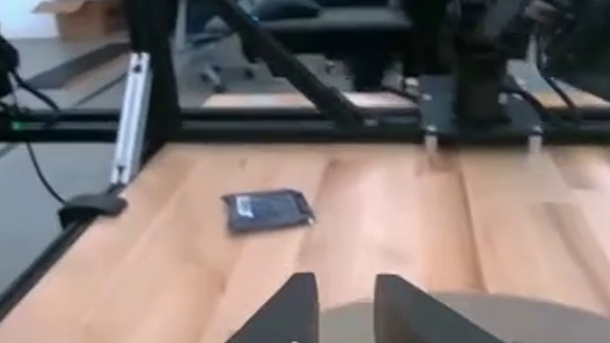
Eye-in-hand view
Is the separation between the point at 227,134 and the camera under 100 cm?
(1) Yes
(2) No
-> (1)
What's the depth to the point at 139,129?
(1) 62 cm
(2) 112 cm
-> (1)
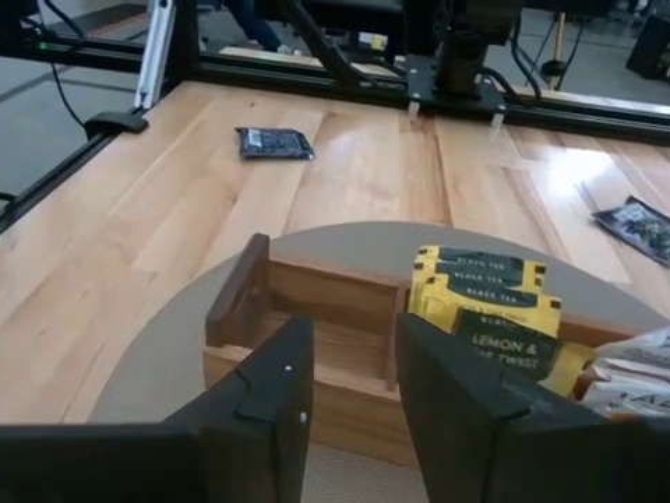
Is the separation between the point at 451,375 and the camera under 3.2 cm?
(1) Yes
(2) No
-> (2)
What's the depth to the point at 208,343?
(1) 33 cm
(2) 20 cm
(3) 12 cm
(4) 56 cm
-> (2)
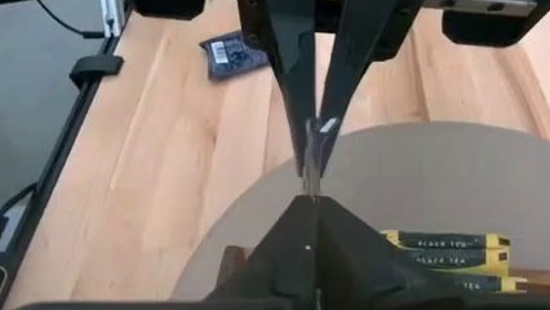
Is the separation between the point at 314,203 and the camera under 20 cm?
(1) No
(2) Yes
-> (2)
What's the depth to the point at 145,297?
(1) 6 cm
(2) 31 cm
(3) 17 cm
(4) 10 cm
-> (2)
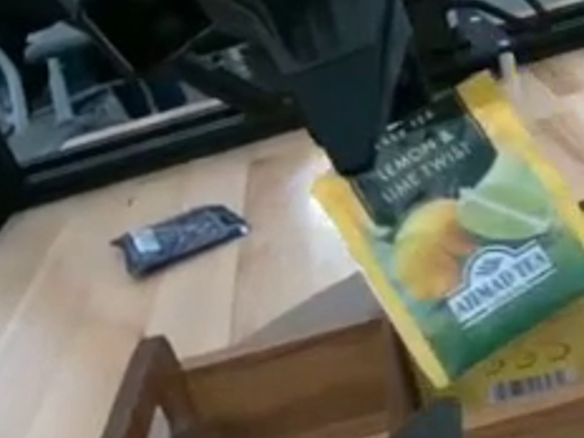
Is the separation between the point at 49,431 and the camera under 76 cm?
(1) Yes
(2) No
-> (1)
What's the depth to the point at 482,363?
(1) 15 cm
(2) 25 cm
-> (2)
